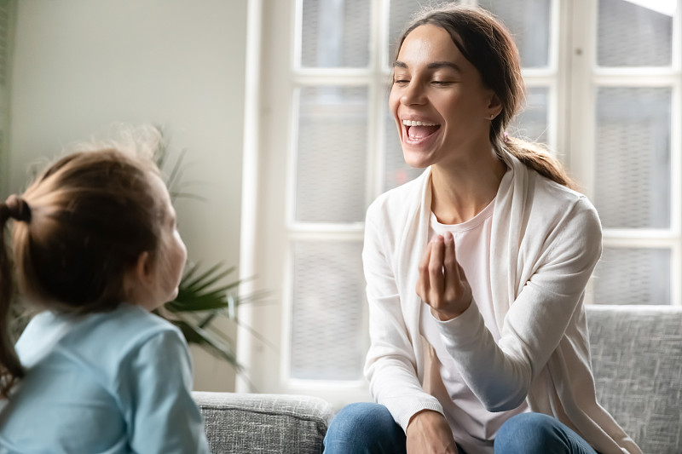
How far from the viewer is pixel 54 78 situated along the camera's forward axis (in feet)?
8.34

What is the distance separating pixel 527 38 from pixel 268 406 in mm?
1707

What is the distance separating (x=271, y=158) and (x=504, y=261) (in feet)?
4.43

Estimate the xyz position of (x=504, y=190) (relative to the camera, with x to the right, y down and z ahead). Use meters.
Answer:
(0.33, -0.08, 1.51)

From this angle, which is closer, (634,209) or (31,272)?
(31,272)

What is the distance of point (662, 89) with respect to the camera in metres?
2.55

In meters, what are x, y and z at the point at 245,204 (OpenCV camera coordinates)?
(-0.32, -0.08, 2.49)

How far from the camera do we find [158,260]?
3.51 feet

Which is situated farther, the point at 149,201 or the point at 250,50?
the point at 250,50

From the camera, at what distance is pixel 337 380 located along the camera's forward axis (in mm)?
2646

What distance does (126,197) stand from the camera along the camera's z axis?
1.02m

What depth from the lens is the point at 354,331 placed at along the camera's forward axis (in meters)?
2.65

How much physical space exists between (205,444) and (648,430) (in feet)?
3.89

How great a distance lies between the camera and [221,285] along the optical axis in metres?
2.43

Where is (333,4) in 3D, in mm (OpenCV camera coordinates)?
(-26, -805, 2670)

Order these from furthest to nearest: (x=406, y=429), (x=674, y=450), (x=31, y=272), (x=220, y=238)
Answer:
(x=220, y=238) → (x=674, y=450) → (x=406, y=429) → (x=31, y=272)

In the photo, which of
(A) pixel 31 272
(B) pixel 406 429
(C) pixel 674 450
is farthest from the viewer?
(C) pixel 674 450

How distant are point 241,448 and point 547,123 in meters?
1.66

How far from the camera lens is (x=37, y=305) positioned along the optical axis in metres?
1.04

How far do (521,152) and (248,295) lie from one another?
1247 mm

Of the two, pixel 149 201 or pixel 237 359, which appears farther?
pixel 237 359

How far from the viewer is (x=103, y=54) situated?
8.27ft

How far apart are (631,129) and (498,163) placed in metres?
1.19
